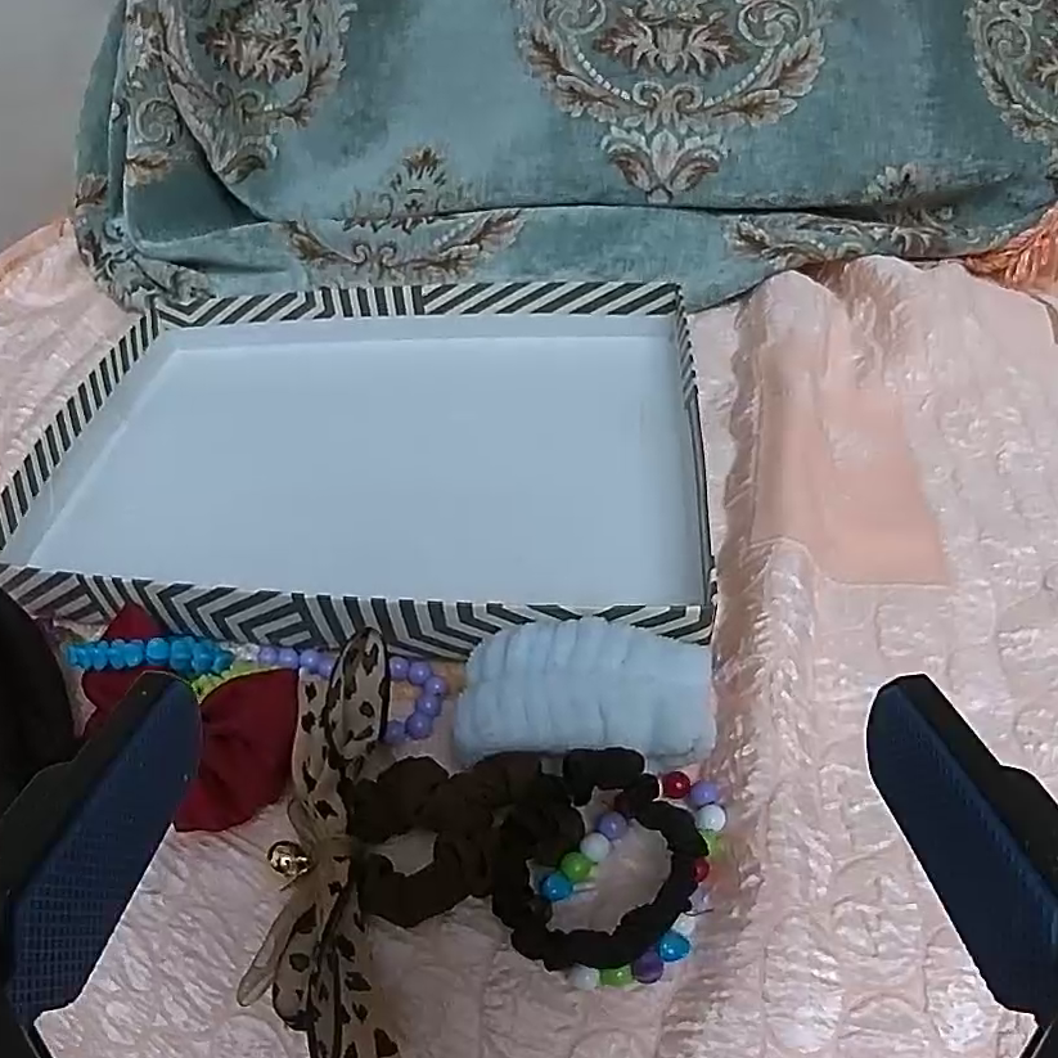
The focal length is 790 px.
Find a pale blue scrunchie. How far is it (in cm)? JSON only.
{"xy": [540, 684], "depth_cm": 24.1}
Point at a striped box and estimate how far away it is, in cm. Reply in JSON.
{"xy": [68, 598], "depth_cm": 29.7}
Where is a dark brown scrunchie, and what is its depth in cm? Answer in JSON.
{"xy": [412, 795], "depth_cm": 23.3}
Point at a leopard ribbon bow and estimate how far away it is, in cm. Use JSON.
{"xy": [311, 958], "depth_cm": 18.9}
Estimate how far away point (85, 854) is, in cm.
7.1
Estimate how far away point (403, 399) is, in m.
0.42
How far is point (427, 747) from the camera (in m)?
0.27
